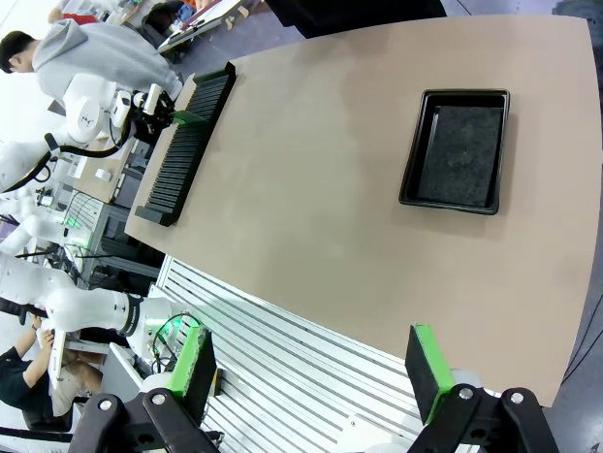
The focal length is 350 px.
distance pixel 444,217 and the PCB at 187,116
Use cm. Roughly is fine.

73

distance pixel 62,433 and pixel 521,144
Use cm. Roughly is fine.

312

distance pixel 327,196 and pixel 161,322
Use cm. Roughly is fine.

67

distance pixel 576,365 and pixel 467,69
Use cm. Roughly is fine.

102

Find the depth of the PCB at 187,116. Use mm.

890

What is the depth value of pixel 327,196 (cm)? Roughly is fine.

59

